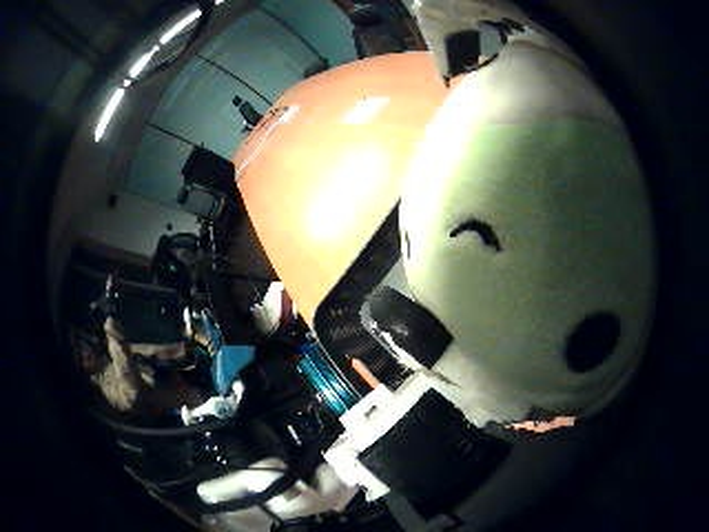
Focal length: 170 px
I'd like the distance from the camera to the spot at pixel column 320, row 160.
about 0.560 metres
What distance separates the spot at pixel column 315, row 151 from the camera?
about 0.590 metres
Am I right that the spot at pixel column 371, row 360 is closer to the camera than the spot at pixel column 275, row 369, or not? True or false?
true
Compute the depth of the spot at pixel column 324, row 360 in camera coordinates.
about 0.433 metres
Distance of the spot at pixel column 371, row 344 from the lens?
about 0.309 metres
